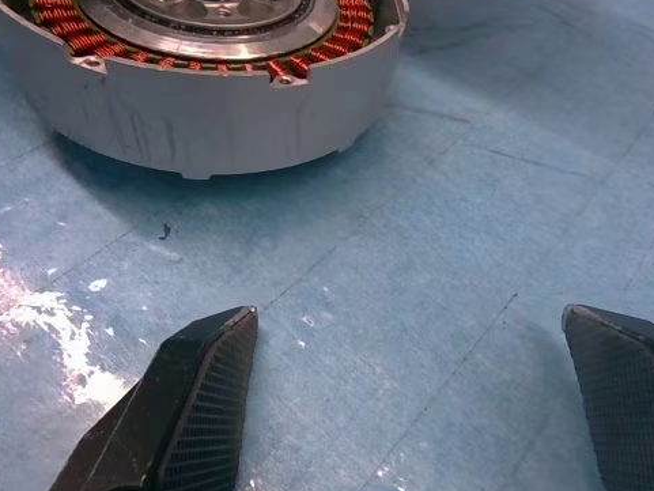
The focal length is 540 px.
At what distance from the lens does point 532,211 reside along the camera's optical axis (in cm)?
13.0

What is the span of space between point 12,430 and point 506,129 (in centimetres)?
13.4

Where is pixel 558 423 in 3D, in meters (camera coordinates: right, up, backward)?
(0.043, -0.033, -0.096)

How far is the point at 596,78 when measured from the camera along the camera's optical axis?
6.46 inches

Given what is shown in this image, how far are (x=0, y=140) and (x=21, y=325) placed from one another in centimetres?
5.4

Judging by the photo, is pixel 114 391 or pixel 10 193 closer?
pixel 114 391

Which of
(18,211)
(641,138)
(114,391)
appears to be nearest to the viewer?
(114,391)

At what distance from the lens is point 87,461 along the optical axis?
0.06m

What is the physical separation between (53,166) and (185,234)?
3.9 centimetres

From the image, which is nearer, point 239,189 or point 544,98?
point 239,189

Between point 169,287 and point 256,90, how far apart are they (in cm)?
4.3

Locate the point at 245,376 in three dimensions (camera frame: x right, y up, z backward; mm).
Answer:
(-14, -23, -95)

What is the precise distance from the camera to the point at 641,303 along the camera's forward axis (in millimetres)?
115

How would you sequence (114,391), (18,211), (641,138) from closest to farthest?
(114,391) → (18,211) → (641,138)

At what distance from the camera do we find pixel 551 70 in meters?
0.17

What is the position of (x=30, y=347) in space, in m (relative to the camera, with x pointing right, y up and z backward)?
(-0.056, -0.019, -0.102)

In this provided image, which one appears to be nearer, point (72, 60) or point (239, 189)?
point (72, 60)

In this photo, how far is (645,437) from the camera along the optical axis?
72mm

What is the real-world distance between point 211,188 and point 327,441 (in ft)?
0.21

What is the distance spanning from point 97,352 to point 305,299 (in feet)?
0.14

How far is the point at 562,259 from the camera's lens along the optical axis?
0.398 feet

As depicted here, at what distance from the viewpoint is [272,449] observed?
92 mm

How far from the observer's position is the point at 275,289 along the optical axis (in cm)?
11.3
